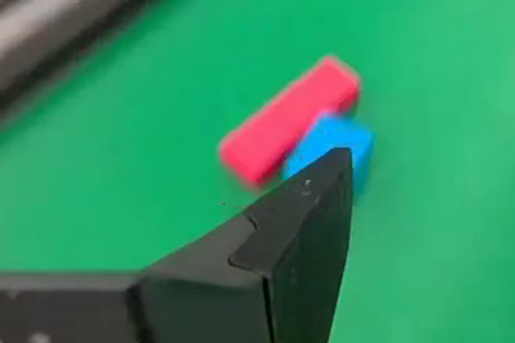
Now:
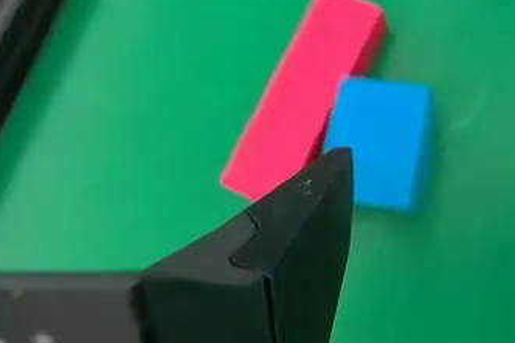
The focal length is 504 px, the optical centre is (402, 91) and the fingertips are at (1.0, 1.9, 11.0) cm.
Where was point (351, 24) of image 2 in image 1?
[339, 79]
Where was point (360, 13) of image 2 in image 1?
[348, 75]
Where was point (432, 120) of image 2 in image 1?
[371, 154]
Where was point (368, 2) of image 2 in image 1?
[354, 71]
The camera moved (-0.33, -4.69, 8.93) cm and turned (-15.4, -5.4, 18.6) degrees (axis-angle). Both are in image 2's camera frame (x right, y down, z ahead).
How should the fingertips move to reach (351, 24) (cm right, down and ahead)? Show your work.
In image 1: (339, 79)
Lens distortion: small
With the camera's turn undone = (339, 79) rotated by (15.4, 5.4, -18.6) degrees = (362, -44)
Disparity in y = -44 - 24 = -68 px
Pixels from centre = -44 - 91 = -135 px
Depth = (focal length × move down - pixels from centre × move ahead) / disparity = (504 × (-4.69) - (-135) × 8.93) / (-68) = (-2363.76 - (-1205.55)) / (-68) = -1158.21 / (-68) = 17.0 cm
Right of the camera = (x - centre x) × depth / focal length = (351 - 402) × 17.0 / 504 = -1.7 cm
Down from the camera = (y - centre y) × depth / focal length = (24 - 91) × 17.0 / 504 = -2.3 cm
Offset = (right, down, depth) - fingertips = (-1.7, -2.3, 17.0) - (1.0, 1.9, 11.0) = (-2.7, -4.2, 6.0) cm
Between the fingers? no
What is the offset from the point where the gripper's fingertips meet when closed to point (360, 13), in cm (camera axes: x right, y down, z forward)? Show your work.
In image 1: (348, 75)
Lens distortion: small
With the camera's turn undone = (348, 75) rotated by (15.4, 5.4, -18.6) degrees = (369, -51)
Disparity in y = -51 - 13 = -64 px
Pixels from centre = -51 - 91 = -142 px
Depth = (focal length × move down - pixels from centre × move ahead) / disparity = (504 × (-4.69) - (-142) × 8.93) / (-64) = (-2363.76 - (-1268.06)) / (-64) = -1095.7 / (-64) = 17.1 cm
Right of the camera = (x - centre x) × depth / focal length = (360 - 402) × 17.1 / 504 = -1.4 cm
Down from the camera = (y - centre y) × depth / focal length = (13 - 91) × 17.1 / 504 = -2.6 cm
Offset = (right, down, depth) - fingertips = (-1.4, -2.6, 17.1) - (1.0, 1.9, 11.0) = (-2.4, -4.5, 6.1) cm
Between the fingers? no
